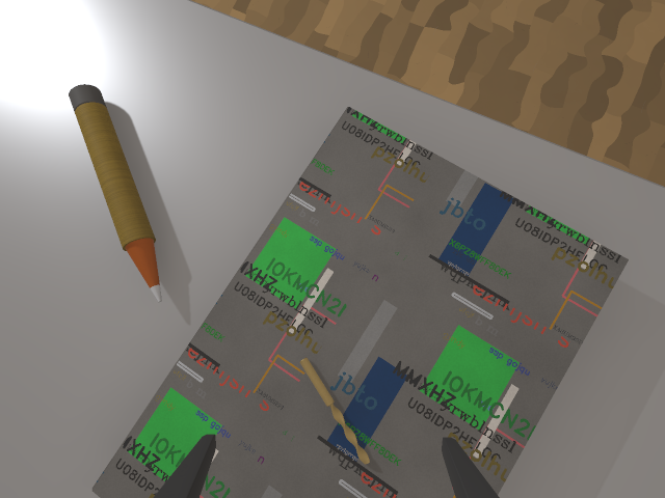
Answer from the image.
Straight-line distance, the book at [383, 329] to the surface at [8, 134]: twenty-six centimetres.
When the marker at [116, 182] and the book at [383, 329] are compared by distance to the camera, the closer is the book.
Between the surface at [555, 354] and the surface at [649, 200], the more distant from the lens is the surface at [649, 200].
From the look of it, the surface at [543, 43] is one hundred three centimetres from the camera.
The photo places the surface at [8, 134] at a depth of twenty-six centimetres.
The camera is separated from the surface at [366, 442] by nineteen centimetres.
